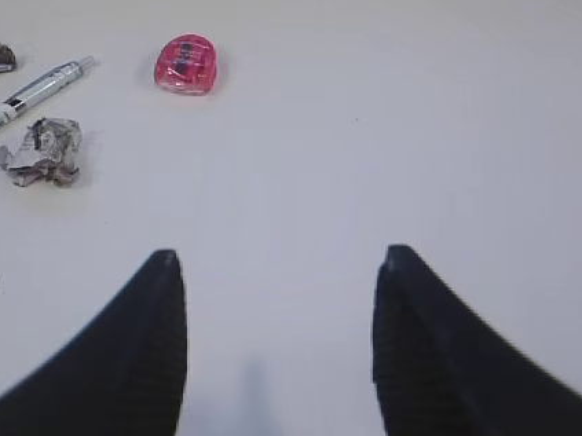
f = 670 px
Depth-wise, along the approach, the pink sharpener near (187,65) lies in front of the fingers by 30.9 centimeters.
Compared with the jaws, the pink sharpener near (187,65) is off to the left.
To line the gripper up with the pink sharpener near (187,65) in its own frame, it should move 5.1 centimeters left and 6.9 centimeters down.
